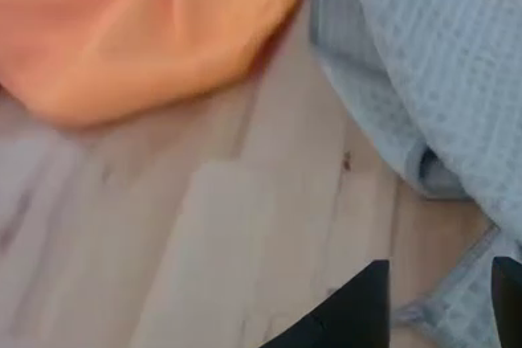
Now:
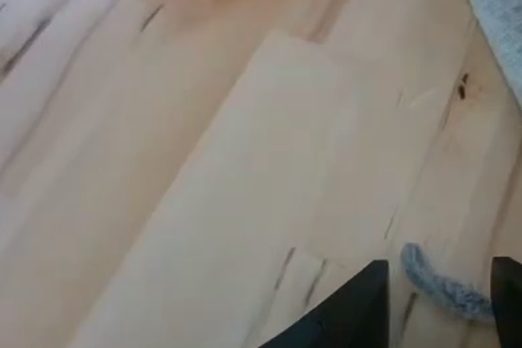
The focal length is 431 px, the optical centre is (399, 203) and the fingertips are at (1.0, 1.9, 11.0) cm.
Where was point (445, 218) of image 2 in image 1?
[352, 261]
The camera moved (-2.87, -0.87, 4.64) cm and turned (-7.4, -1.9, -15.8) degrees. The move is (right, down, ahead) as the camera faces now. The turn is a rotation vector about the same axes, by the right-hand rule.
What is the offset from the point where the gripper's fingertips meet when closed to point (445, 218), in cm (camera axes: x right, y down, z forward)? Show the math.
Same point in image 1: (352, 261)
Lens distortion: small
Corrected for the turn = (352, 261) rotated by (7.4, 1.9, 15.8) degrees = (360, 193)
Shift in x = 360 - 445 = -85 px
Pixels from centre = 360 - 399 = -39 px
Depth = (focal length × move right - pixels from centre × move ahead) / shift = (431 × (-2.87) - (-39) × 4.64) / (-85) = (-1236.97 - (-180.96)) / (-85) = -1056.01 / (-85) = 12.4 cm
Right of the camera = (x - centre x) × depth / focal length = (445 - 399) × 12.4 / 431 = 1.3 cm
Down from the camera = (y - centre y) × depth / focal length = (218 - 203) × 12.4 / 431 = 0.4 cm
From the fingertips = (right, down, depth) - fingertips = (1.3, 0.4, 12.4) - (1.0, 1.9, 11.0) = (0.3, -1.5, 1.4) cm
Between the fingers? no
